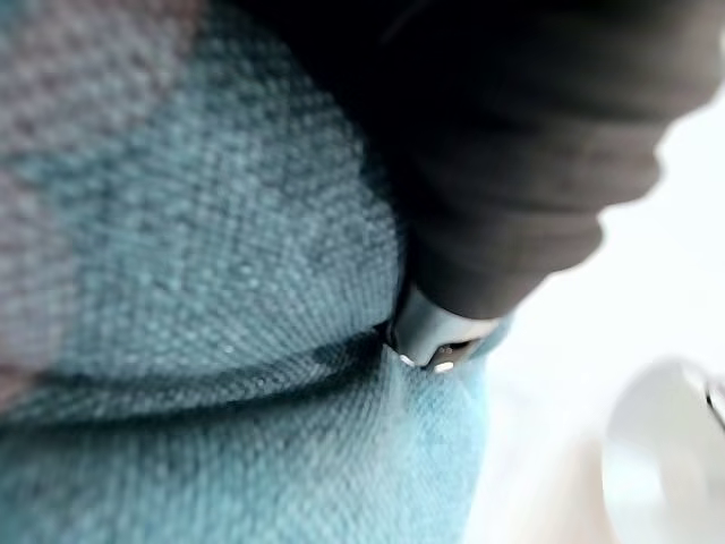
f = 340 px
Q: ok so pixel 366,409 and pixel 213,246, which one is further away from the camera in this shot
A: Pixel 366,409 is further away.
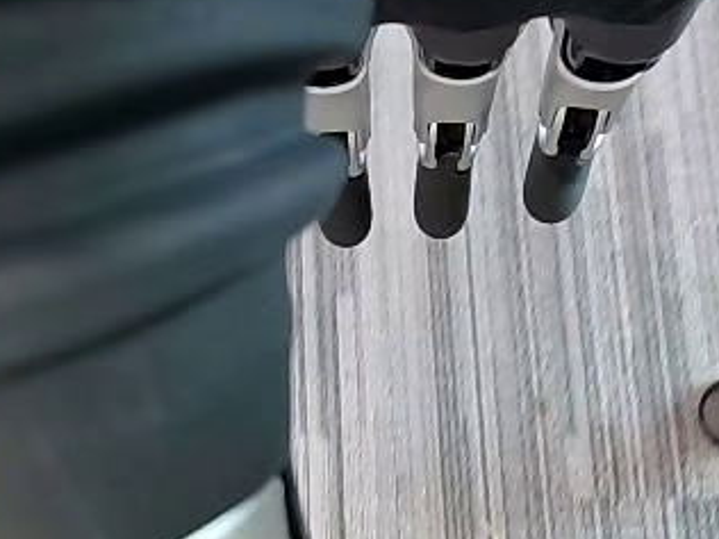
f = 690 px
Q: ok so pixel 187,537 and pixel 524,244, which one is further away from the camera in this shot
A: Pixel 524,244 is further away.
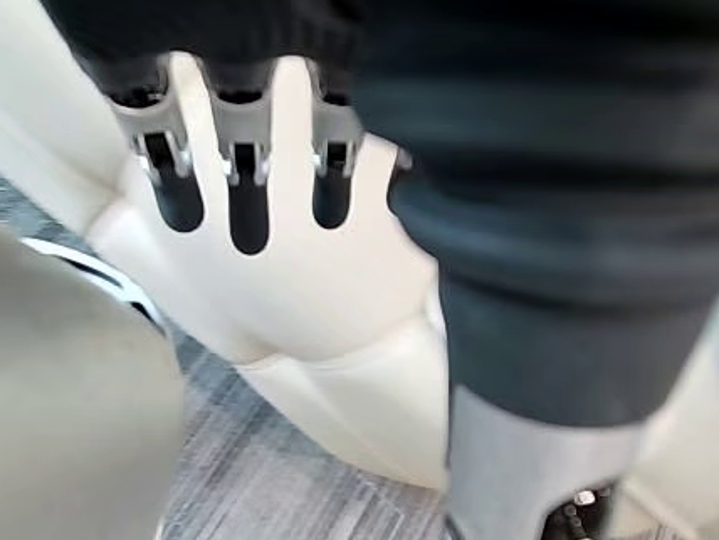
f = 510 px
Q: ok so pixel 614,407 and pixel 220,401, which one is further away from the camera in this shot
A: Pixel 220,401 is further away.
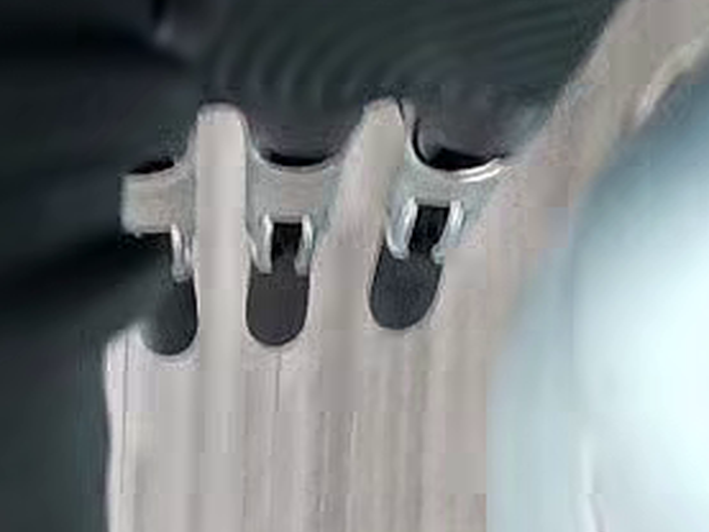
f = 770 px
Q: ok so pixel 316,433 and pixel 316,149, which one is further away from the camera in this shot
A: Pixel 316,433 is further away.
